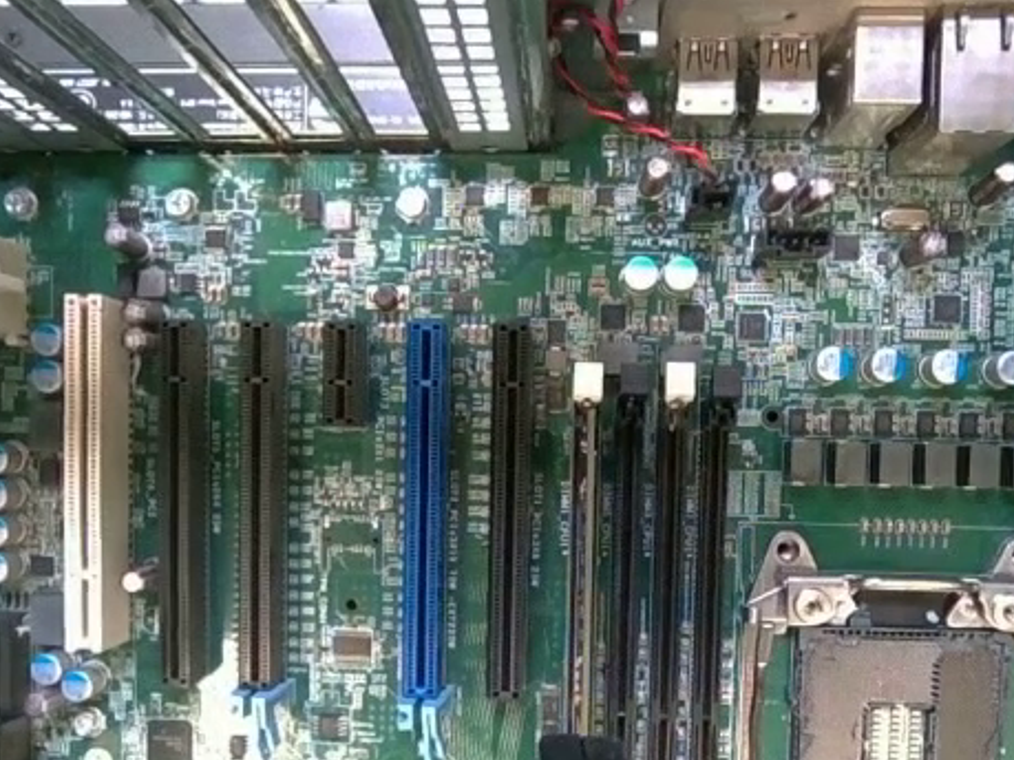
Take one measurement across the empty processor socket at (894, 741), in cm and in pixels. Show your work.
Real size ≈ 4.9 cm
Edges: (799, 738), (1000, 746)
Size in the image = √((1000 − 799)² + (746 − 738)²) = 201 px
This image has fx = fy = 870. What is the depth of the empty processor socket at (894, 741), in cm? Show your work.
Depth = focal length × real size / size in the image = 870 × 4.9 / 201 = 21.2 cm
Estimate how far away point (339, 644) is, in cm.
22.0
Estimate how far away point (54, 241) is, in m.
0.218
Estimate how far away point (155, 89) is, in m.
0.182
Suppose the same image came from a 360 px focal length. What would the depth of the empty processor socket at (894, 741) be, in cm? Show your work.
Depth = focal length × real size / size in the image = 360 × 4.9 / 201 = 8.8 cm
